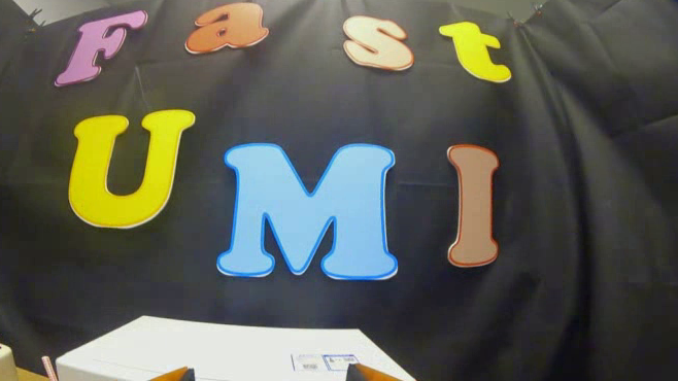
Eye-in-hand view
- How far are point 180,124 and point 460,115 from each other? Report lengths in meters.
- Best guess: 0.632 m.
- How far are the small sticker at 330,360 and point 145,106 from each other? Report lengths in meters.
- Best guess: 0.712 m.
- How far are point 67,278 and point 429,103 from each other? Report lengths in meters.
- Best guess: 0.932 m.
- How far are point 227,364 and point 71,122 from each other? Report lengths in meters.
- Best guess: 0.752 m.
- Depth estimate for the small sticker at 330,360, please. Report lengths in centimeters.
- About 36.3 cm.
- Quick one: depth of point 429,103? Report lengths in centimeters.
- 75.7 cm or so.
